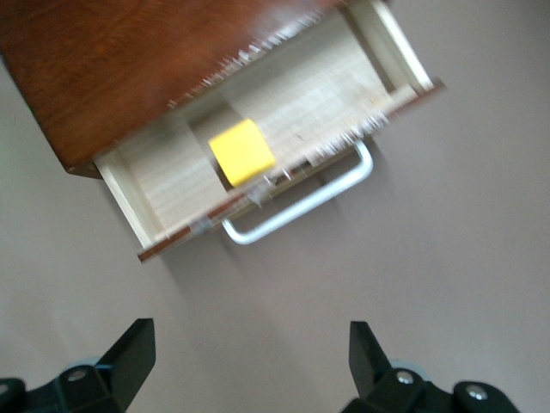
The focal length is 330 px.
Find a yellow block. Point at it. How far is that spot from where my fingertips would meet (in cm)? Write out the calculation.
Where the fingertips would meet: at (255, 329), depth ≈ 16.4 cm
Yellow block: at (241, 151), depth ≈ 32.7 cm
Ahead = object depth - fingertip depth = 32.7 - 16.4 = 16.3 cm
Right of the fingertips ≈ -2.4 cm
Down from the fingertips ≈ -11.5 cm
Total distance = √(ahead² + right² + down²) = √(16.3² + (-2.4)² + (-11.5)²) = 20.1 cm
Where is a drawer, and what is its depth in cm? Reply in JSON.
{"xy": [321, 85], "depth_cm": 37.1}
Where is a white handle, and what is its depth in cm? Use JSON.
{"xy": [362, 171], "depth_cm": 34.3}
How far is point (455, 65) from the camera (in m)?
0.483
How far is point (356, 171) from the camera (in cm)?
34.3
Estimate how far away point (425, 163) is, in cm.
48.3
